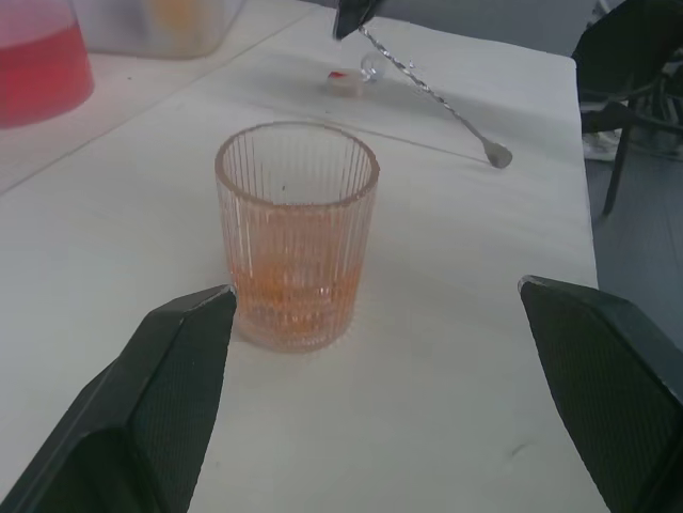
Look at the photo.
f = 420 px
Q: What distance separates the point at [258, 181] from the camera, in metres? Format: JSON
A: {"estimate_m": 0.198}
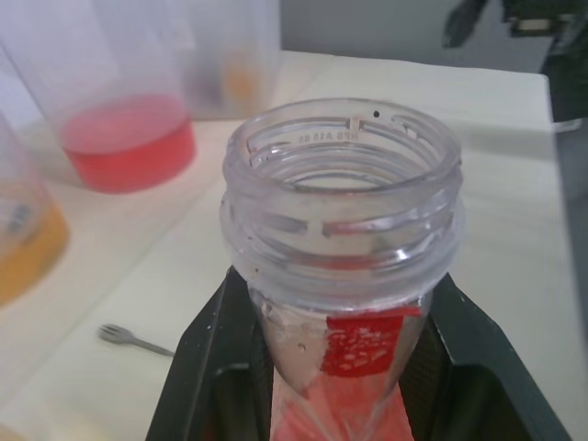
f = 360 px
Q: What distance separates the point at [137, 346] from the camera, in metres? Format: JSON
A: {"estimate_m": 0.303}
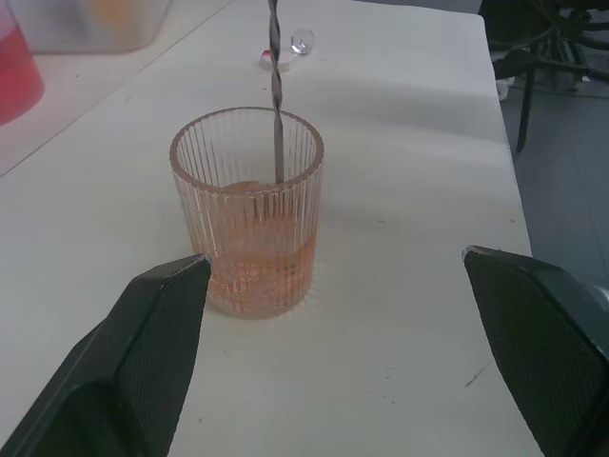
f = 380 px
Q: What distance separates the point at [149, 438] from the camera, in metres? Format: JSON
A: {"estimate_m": 0.064}
